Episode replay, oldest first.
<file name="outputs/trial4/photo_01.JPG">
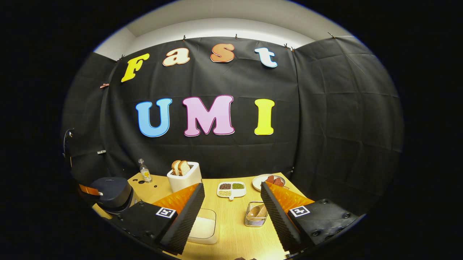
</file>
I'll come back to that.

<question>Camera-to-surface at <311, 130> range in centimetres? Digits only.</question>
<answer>83.0</answer>
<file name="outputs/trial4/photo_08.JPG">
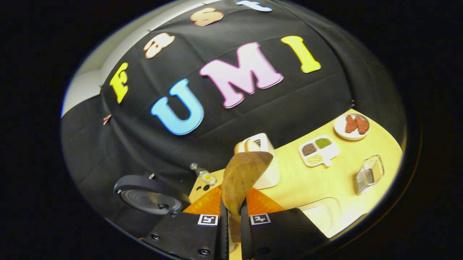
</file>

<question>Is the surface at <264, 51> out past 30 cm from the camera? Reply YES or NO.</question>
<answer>YES</answer>
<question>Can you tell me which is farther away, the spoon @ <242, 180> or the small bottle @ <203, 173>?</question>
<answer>small bottle</answer>
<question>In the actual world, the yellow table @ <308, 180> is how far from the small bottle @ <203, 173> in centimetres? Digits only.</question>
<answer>51.8</answer>
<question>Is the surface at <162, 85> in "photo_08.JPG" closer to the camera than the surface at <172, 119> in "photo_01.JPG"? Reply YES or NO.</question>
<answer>YES</answer>
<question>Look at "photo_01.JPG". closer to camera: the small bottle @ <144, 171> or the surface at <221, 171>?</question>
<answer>small bottle @ <144, 171></answer>
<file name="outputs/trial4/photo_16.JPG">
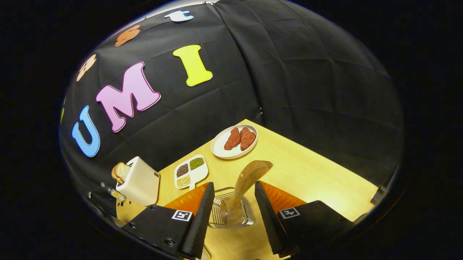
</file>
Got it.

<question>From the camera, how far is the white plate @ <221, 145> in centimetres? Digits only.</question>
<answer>48.7</answer>
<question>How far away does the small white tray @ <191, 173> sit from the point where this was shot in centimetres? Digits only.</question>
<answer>39.6</answer>
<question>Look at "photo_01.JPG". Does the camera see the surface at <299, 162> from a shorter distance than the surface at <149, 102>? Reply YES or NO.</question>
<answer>NO</answer>
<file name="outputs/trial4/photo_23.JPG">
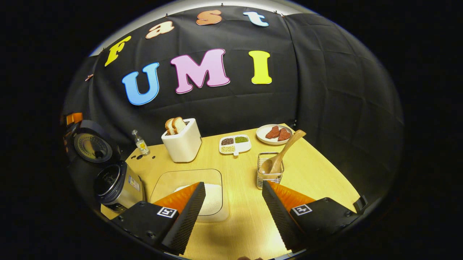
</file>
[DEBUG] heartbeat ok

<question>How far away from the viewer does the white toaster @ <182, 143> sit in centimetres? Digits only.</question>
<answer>46.5</answer>
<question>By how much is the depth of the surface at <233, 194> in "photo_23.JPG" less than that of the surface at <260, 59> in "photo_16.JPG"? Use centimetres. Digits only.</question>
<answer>26.7</answer>
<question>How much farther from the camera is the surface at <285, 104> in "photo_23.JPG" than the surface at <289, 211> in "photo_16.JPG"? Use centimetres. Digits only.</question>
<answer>80.4</answer>
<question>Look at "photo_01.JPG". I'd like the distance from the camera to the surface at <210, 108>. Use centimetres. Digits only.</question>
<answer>79.8</answer>
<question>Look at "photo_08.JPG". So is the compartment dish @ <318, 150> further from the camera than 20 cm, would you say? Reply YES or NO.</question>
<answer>YES</answer>
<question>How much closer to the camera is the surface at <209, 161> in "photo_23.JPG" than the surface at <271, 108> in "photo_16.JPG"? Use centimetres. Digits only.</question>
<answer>27.6</answer>
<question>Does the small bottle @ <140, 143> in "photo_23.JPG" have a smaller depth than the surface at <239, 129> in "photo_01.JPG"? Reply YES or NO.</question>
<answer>YES</answer>
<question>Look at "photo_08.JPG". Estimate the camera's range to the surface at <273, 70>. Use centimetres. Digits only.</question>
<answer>50.0</answer>
